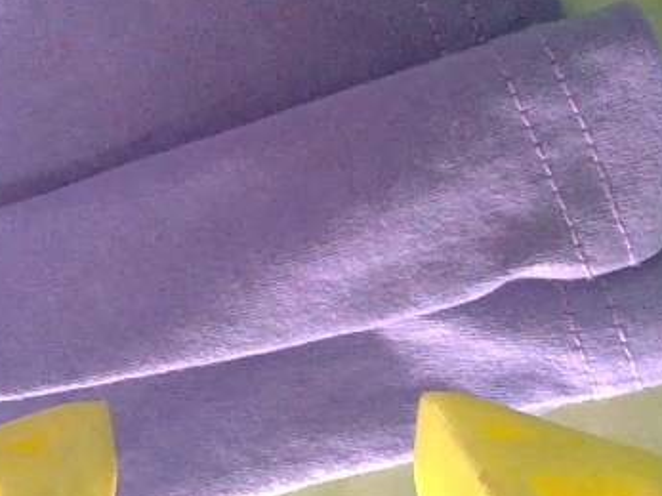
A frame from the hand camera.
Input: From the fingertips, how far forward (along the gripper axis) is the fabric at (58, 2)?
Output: approx. 0.067 meters
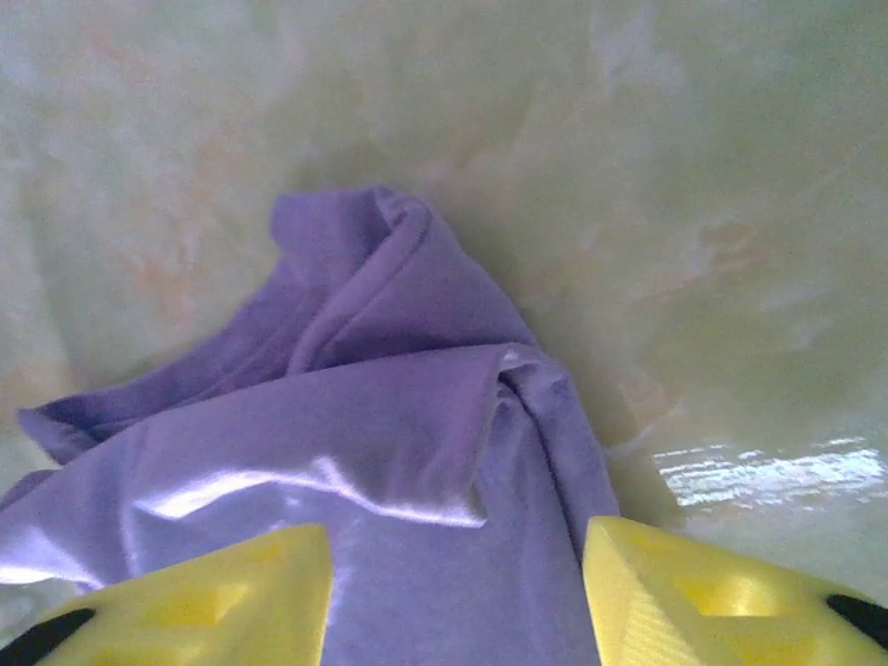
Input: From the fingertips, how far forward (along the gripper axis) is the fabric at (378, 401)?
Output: approx. 0.030 meters
